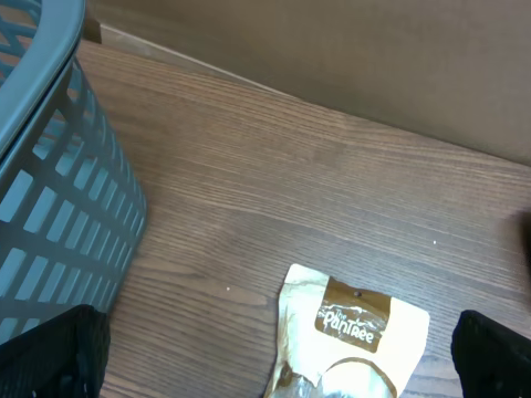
the brown snack bag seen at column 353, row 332 L/R of the jaws	right
the brown snack bag forward distance from tips along the approach axis (cm)	19.2
L/R offset from the jaws to the basket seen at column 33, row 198 (cm)	left by 12.6
fingertips to the basket along approach axis (cm)	9.6
